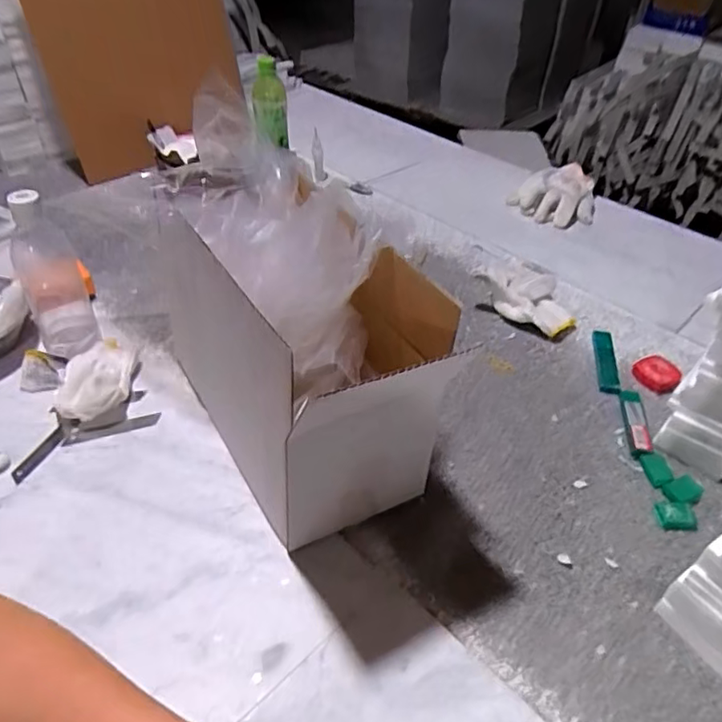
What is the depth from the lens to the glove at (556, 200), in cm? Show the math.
Opposite edges: (507, 199), (594, 199)
Physical span across the view ≈ 16.1 cm
Span in pixels = 594 − 507 = 87 px
Focal length ≈ 590 px
Distance = focal length × physical span / span in pixels = 590 × 16.1 / 87 = 109.2 cm
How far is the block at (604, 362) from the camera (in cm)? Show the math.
Opposite edges: (601, 330), (611, 394)
Physical span across the view ≈ 8.4 cm
Span in pixels = √((611 − 601)² + (394 − 330)²) = 65 px
Distance = focal length × physical span / span in pixels = 590 × 8.4 / 65 = 76.2 cm
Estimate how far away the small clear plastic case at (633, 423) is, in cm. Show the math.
Opposite edges: (622, 389), (638, 457)
Physical span across the view ≈ 8.1 cm
Span in pixels = √((638 − 622)² + (457 − 389)²) = 70 px
Distance = focal length × physical span / span in pixels = 590 × 8.1 / 70 = 68.3 cm
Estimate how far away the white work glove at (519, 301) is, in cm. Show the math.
Opposite edges: (514, 264), (556, 338)
Physical span across the view ≈ 12.2 cm
Span in pixels = √((556 − 514)² + (338 − 264)²) = 85 px
Distance = focal length × physical span / span in pixels = 590 × 12.2 / 85 = 84.7 cm
